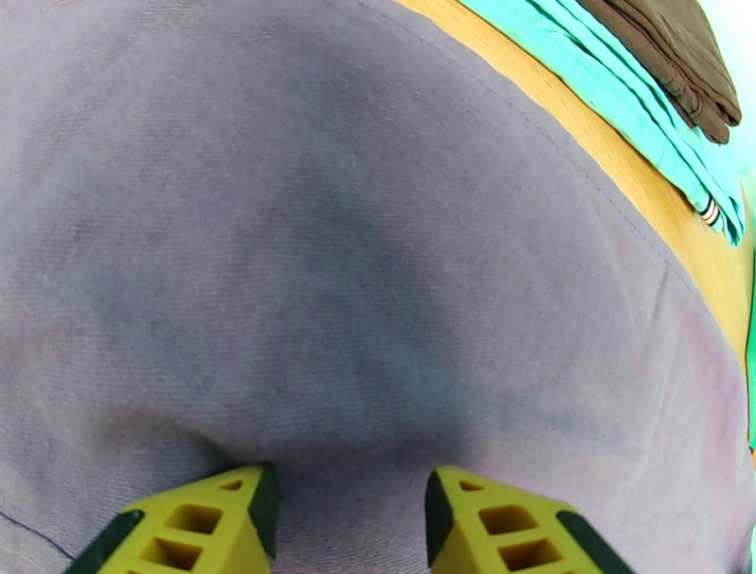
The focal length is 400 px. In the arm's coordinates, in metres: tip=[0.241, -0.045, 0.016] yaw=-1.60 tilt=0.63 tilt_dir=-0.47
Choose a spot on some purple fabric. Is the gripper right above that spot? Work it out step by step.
Purple fabric: at (378, 283)
Where the gripper would land: (359, 480)
Offset right in the image ~ 0.006 m
Offset up in the image ~ 0.050 m
Image right, in the arm's axes = (cos(yaw), sin(yaw)) = (cos(-1.60), sin(-1.60)) = (-0.029, -1.000)
Image up, in the arm's axes = (-sin(yaw), cos(yaw)) = (1.000, -0.029)
Move = offset right * image right + offset up * image up = 0.006 * (-0.029, -1.000) + 0.050 * (1.000, -0.029) = (0.050, -0.007) m
New position = tip + move = (0.241, -0.045) + (0.050, -0.007) = (0.291, -0.052) m
Distance to move = sqrt(0.050**2 + (-0.007)**2) = 0.050 m
Lined up (within 0.02 m)? 0.050 >= 0.02, so no
